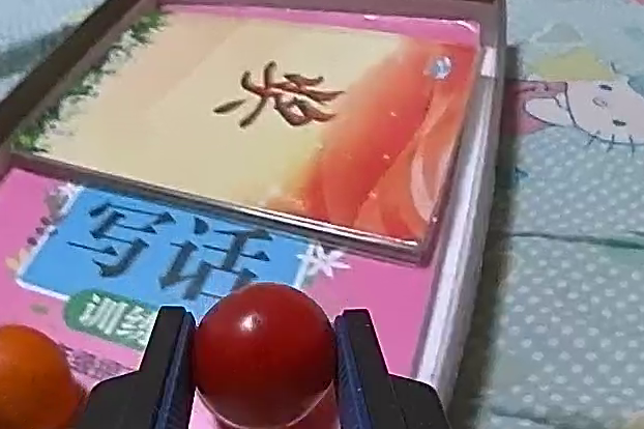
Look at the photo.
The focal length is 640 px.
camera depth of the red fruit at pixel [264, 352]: 0.11 m
